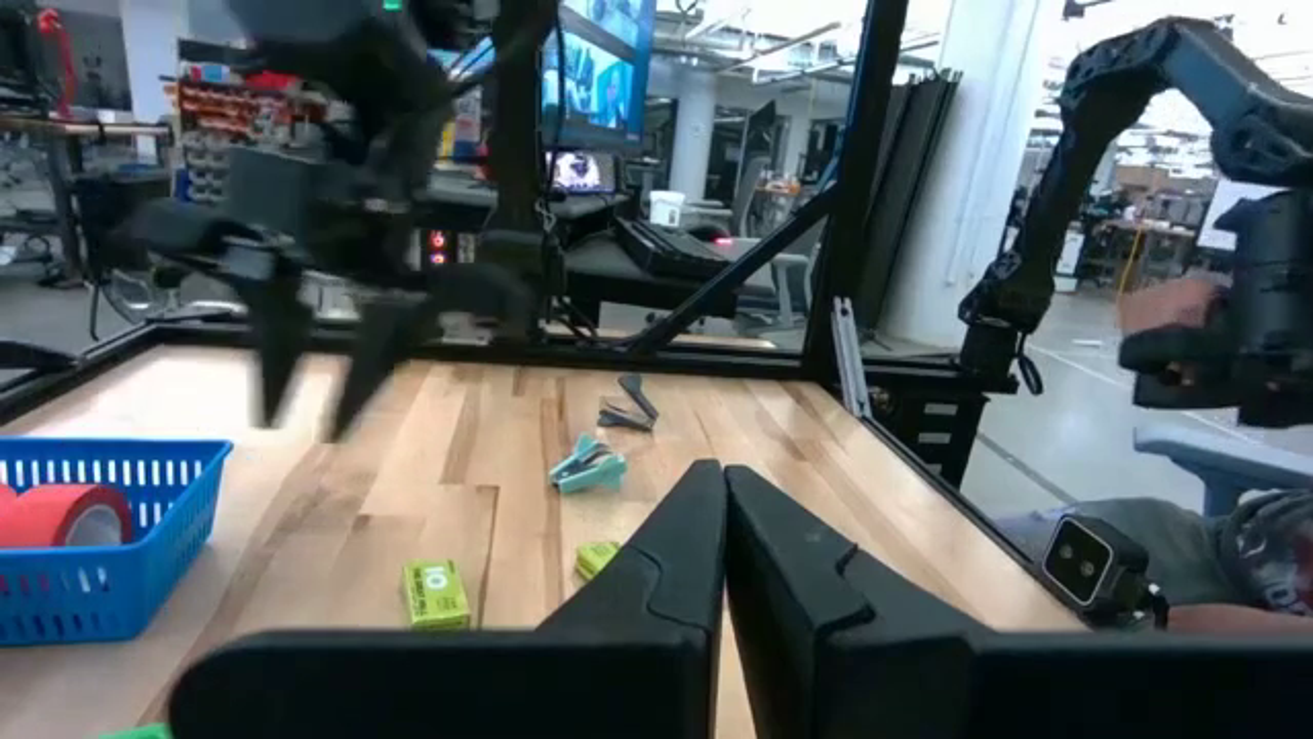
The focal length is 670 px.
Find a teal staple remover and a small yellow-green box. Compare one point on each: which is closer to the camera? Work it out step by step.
Teal staple remover: pixel (595, 469), depth ≈ 51.5 cm
Small yellow-green box: pixel (431, 577), depth ≈ 36.3 cm
Compare the depths: 36.3 < 51.5
Closer: small yellow-green box
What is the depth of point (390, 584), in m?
0.38
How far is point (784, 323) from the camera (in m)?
0.92
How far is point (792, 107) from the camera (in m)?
3.95
